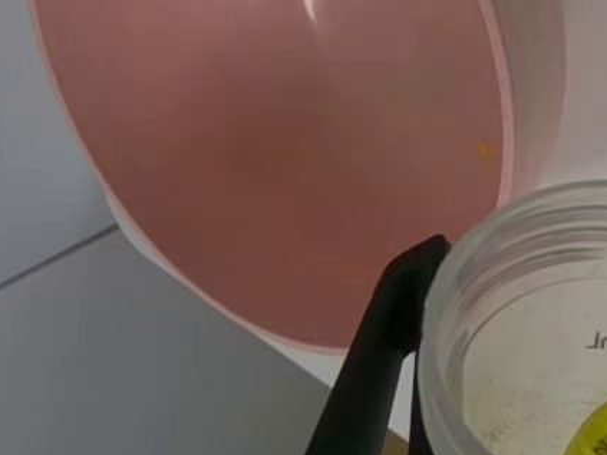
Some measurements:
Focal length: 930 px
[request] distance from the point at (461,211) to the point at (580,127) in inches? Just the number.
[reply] 1.6
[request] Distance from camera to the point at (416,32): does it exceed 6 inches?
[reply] Yes.
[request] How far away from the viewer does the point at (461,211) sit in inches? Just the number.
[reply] 10.3
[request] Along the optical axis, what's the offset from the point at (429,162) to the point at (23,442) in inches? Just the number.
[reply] 7.6
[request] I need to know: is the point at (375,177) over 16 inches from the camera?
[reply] No.
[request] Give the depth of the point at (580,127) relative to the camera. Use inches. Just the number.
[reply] 10.0
